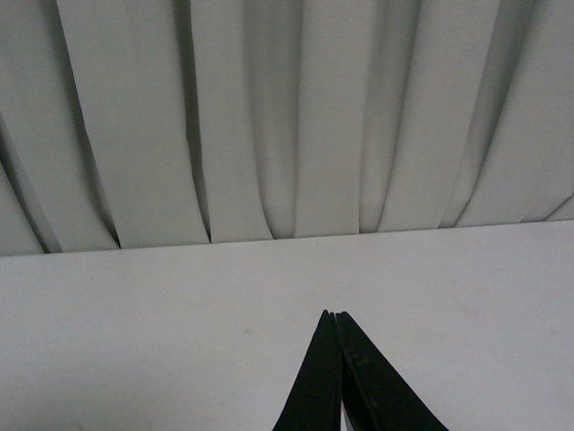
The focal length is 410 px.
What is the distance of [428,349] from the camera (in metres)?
0.428

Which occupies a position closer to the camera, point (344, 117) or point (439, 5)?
point (439, 5)

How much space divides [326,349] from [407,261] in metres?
0.504

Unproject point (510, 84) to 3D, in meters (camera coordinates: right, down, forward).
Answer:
(0.269, -0.157, 0.494)

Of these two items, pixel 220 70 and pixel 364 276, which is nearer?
pixel 220 70

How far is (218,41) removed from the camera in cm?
41.6

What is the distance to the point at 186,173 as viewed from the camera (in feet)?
1.671

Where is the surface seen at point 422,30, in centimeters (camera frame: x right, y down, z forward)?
(14.3, -19.5, 43.6)

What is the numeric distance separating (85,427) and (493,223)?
59.6 cm

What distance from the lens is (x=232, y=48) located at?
0.421 metres

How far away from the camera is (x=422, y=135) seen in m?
0.503

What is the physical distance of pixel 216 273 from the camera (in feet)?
1.772

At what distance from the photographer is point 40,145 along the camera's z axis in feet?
1.551

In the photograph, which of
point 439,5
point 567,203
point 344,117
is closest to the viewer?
point 439,5

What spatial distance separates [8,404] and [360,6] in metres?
0.506

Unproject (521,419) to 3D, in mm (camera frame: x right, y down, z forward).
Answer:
(208, 181, 356)

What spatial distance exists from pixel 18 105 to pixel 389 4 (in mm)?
414

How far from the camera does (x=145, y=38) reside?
16.21 inches

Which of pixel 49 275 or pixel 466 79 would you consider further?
pixel 49 275

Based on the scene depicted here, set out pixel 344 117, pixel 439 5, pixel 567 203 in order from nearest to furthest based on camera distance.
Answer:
1. pixel 439 5
2. pixel 344 117
3. pixel 567 203

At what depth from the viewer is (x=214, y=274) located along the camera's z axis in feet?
1.765

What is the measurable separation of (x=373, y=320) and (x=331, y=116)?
239 millimetres

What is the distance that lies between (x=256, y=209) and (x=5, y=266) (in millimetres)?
354
